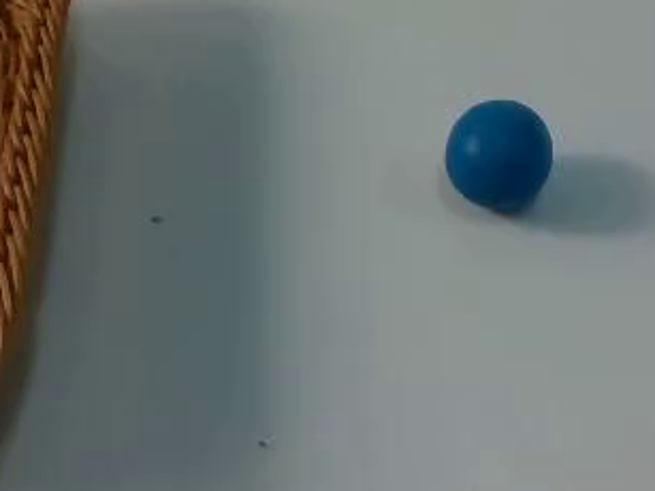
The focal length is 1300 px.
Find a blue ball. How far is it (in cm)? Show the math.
Position in the image: (498, 159)
Edge pixels: (499, 101), (499, 210)
Size in the image = 210 − 101 = 109 px
Real size ≈ 4.3 cm
Distance from the camera = focal length × real size ÷ size in the image = 1300 × 4.3 ÷ 109 = 51.3 cm
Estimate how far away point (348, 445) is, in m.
0.463
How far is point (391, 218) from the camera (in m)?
0.534
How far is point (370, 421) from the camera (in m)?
0.469
